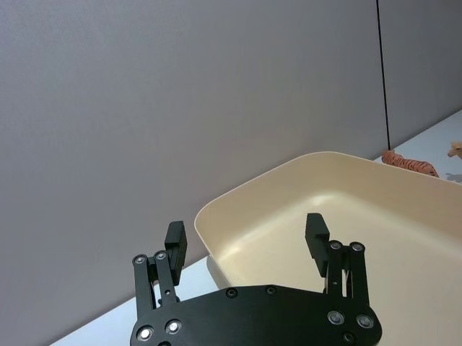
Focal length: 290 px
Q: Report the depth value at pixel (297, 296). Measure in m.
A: About 0.121 meters.
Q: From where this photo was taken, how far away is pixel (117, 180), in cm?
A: About 33.7 centimeters.
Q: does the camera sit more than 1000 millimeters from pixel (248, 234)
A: No.
